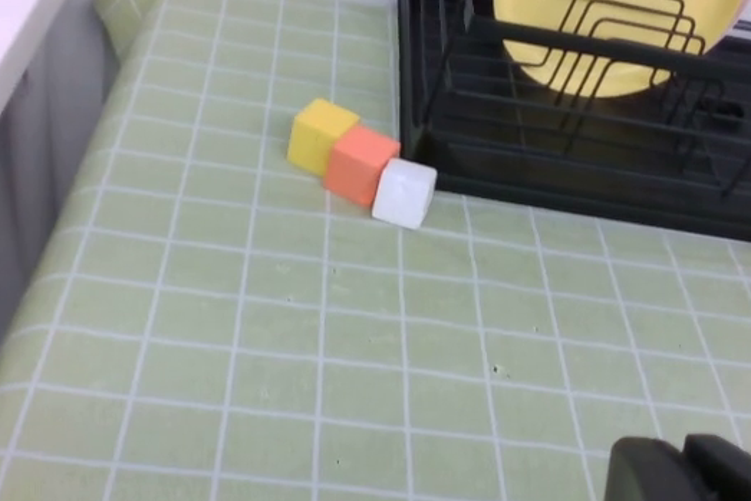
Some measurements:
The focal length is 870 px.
Moving the rack seen at column 698, row 151 over to the white cube seen at column 408, row 183 requires a horizontal shift in the frame to the left.
The horizontal direction the orange block seen at column 361, row 154 must move in the image to reach the rack seen at column 698, row 151 is right.
